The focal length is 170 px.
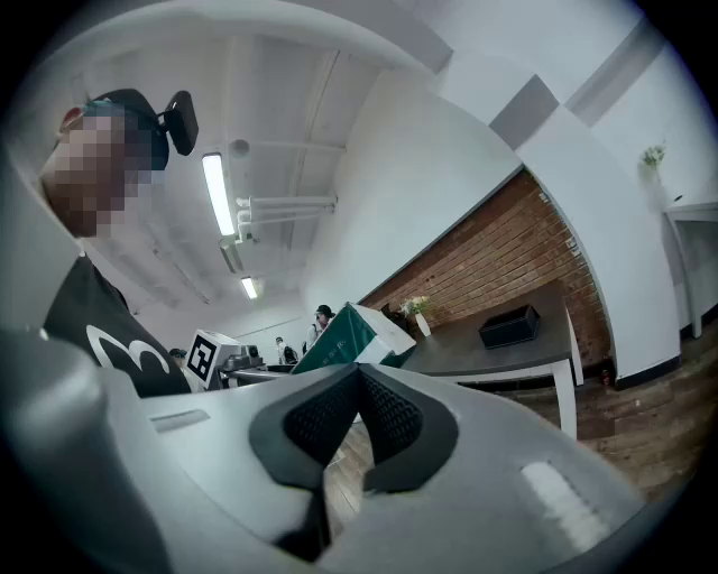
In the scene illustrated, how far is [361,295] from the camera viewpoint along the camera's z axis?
2245 mm

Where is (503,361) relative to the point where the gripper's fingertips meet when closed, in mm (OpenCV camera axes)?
(477, 203, 324)

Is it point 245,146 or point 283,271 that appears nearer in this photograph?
point 245,146

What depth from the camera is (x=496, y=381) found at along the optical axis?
0.36 metres

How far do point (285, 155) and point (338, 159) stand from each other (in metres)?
0.65

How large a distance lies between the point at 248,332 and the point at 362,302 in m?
3.51

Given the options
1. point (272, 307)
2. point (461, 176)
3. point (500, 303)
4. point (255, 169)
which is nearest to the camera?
point (461, 176)

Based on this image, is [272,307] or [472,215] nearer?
[472,215]

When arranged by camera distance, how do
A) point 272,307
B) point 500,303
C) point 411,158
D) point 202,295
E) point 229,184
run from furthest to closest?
point 272,307 → point 202,295 → point 229,184 → point 411,158 → point 500,303

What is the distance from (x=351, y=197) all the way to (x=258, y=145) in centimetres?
120.2

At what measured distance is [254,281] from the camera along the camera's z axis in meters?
3.49

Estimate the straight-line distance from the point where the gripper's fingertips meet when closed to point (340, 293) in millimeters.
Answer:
2659

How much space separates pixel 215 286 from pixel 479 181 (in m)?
4.90

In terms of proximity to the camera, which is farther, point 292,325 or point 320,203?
point 292,325

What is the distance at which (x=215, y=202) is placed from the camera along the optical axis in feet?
4.53

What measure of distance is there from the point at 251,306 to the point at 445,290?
185.32 inches

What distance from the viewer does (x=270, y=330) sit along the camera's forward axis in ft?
13.92

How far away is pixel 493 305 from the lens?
3.463ft

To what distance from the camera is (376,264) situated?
6.044ft

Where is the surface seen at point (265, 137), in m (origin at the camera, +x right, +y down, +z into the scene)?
(-0.986, -1.527, 1.291)

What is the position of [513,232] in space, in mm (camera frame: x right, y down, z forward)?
(971, -327, 835)

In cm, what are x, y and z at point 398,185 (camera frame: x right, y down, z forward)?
(33.0, -84.4, 131.2)

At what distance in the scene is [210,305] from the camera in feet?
12.01

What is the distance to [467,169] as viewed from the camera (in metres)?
0.85

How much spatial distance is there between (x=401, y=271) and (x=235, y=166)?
2233 mm

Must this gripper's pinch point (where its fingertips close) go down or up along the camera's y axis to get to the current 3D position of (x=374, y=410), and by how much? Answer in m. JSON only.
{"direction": "down", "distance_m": 0.024}

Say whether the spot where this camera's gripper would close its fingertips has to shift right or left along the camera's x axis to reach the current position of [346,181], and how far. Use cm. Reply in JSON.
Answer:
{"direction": "left", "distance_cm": 16.5}
